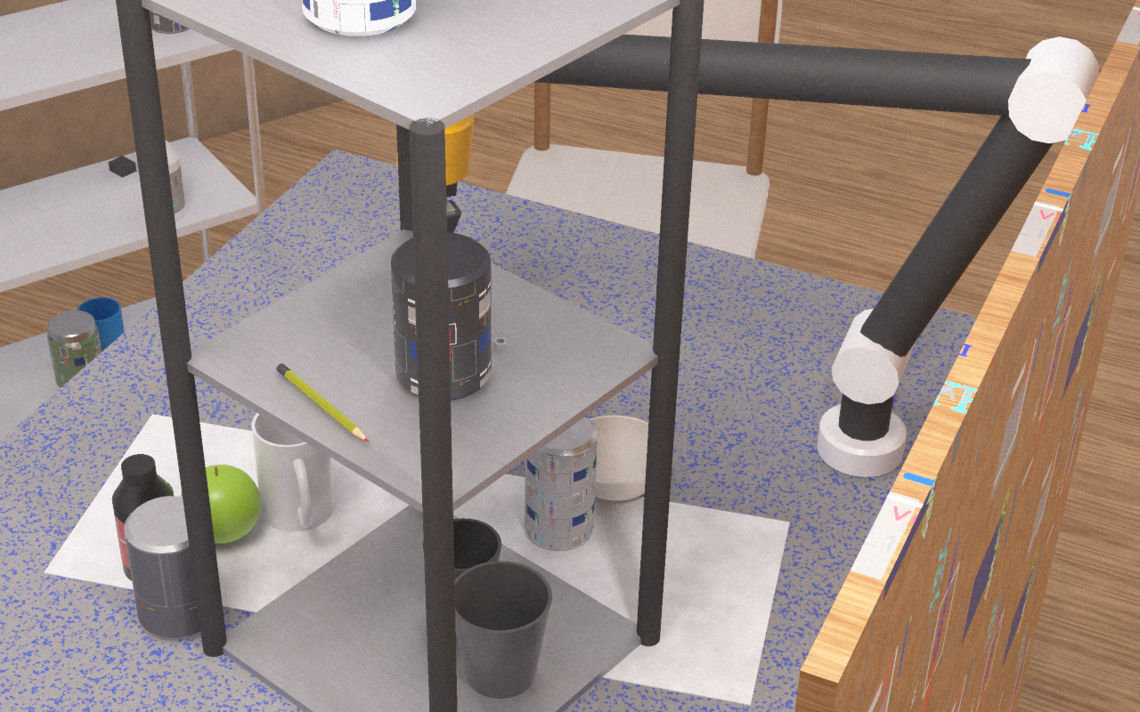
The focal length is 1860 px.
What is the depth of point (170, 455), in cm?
185.4
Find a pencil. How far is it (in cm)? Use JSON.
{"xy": [321, 400], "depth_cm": 139.9}
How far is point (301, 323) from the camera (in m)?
1.492
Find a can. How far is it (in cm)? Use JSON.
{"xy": [162, 568], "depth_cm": 159.2}
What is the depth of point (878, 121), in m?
4.359
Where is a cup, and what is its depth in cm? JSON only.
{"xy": [500, 608], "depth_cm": 161.2}
